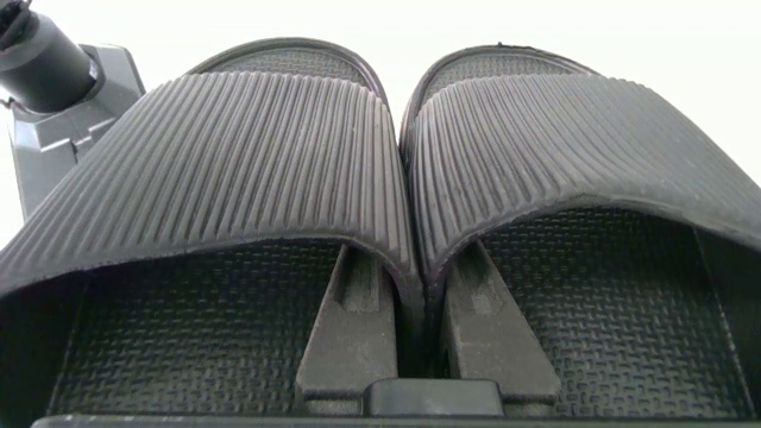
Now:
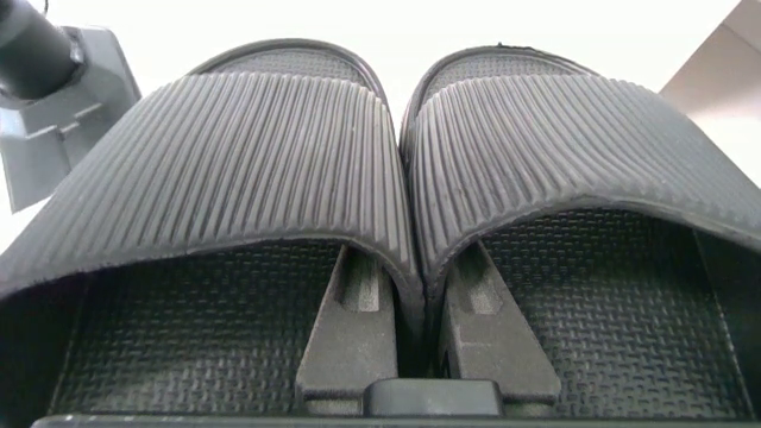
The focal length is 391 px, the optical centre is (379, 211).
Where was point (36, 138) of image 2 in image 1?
[50, 151]
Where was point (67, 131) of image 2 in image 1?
[80, 144]
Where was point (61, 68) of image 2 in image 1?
[79, 84]
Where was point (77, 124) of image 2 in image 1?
[91, 137]
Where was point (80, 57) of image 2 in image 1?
[96, 74]
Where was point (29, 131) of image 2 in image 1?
[43, 143]
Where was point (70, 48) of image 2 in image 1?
[89, 66]
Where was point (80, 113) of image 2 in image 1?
[94, 127]
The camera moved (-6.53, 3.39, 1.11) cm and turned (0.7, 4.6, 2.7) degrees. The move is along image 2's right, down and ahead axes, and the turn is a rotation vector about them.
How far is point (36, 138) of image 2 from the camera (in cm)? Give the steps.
Same point in image 1: (50, 151)
Lens distortion: small
With the camera's turn undone = (50, 151) rotated by (-0.7, -4.6, -2.7) degrees = (-10, 169)
Shift in x = -10 - 36 = -46 px
Pixels from centre = -10 - 379 = -389 px
Depth = (focal length × move right - pixels from centre × move ahead) / shift = (391 × (-6.53) - (-389) × 1.11) / (-46) = (-2553.23 - (-431.79)) / (-46) = -2121.44 / (-46) = 46.1 cm
